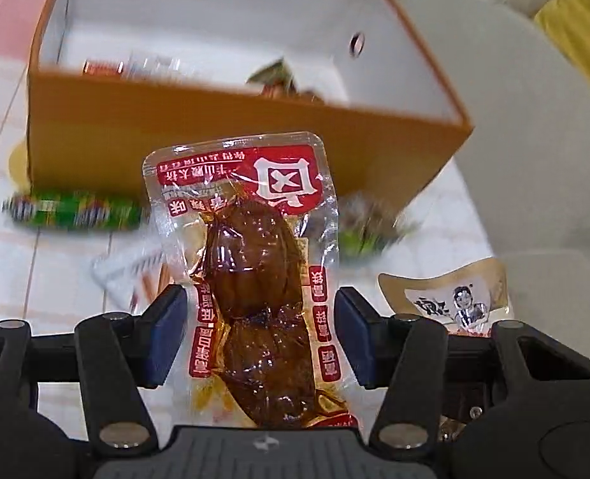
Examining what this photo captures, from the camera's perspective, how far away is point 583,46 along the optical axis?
0.876m

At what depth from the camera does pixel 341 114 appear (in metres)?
0.273

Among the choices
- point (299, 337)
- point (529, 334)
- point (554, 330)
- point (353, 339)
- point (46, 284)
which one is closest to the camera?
point (529, 334)

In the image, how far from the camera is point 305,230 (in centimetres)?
16.2

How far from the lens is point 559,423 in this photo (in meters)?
0.061

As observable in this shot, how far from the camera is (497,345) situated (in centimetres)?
9.1

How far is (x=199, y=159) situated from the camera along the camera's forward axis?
0.163m

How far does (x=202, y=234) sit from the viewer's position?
157mm

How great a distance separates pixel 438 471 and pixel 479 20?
3.028 ft

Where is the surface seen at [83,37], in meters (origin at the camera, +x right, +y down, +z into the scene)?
(-0.192, -0.179, 0.372)

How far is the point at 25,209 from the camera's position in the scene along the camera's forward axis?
255 mm

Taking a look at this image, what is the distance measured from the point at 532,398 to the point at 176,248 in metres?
0.119

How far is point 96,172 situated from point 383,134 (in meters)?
0.182

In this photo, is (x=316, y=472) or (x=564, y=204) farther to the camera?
(x=564, y=204)

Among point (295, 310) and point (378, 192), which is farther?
point (378, 192)

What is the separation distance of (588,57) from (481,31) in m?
0.345

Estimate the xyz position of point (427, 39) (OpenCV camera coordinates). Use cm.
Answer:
(20.6, -29.9, 65.9)
